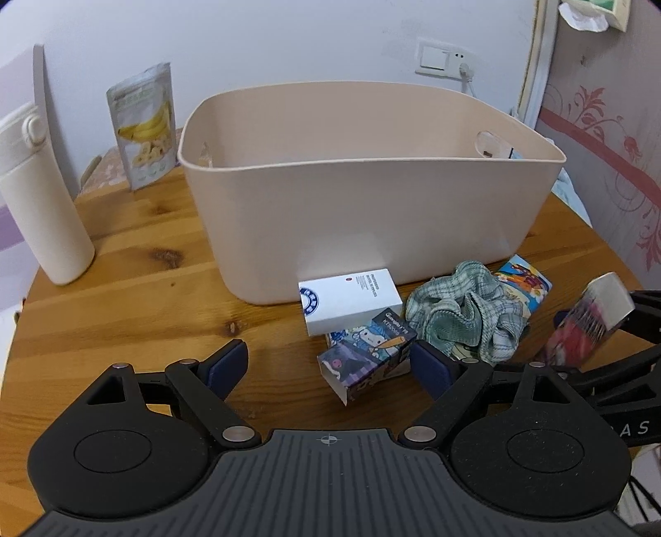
In physical terms, which is narrower: the small cartoon-printed box at pixel (361,357) or the beige plastic bin at pixel (324,178)?
The small cartoon-printed box
Imagine someone sliding the green checked cloth at pixel (467,306) over to the small cartoon-printed box at pixel (361,357). Right or left, in the image?
Left
If the robot picked up the banana snack pouch, which horizontal direction would it need to carry it to reach the green checked cloth at pixel (467,306)?
Right
To bring the green checked cloth at pixel (467,306) over to the banana snack pouch, does the robot need to move it down or up in the image?
Up
Consider the green checked cloth at pixel (467,306). Is the white box at pixel (336,302) to its right or its left in the image?
Left
Against the beige plastic bin at pixel (324,178), is the banana snack pouch nearer to or farther from the camera? Reply closer or farther.
Farther
